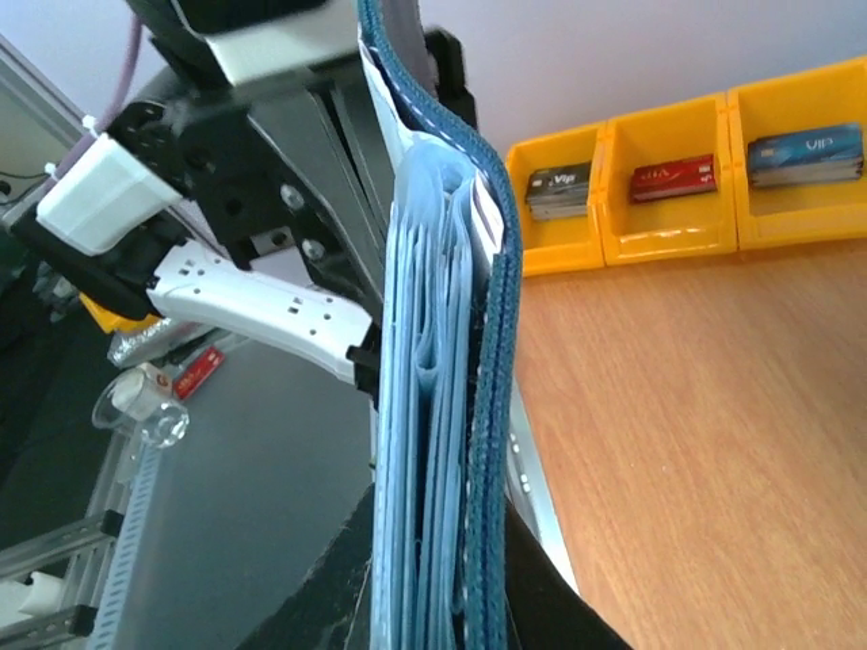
The distance from the blue credit card at (832, 142) to the yellow divided bin at (706, 229) is 156 mm.
Side to side, the width of the yellow divided bin at (706, 229) is about 117 mm.
From the look of it, the yellow divided bin at (706, 229) is 492 mm from the camera.
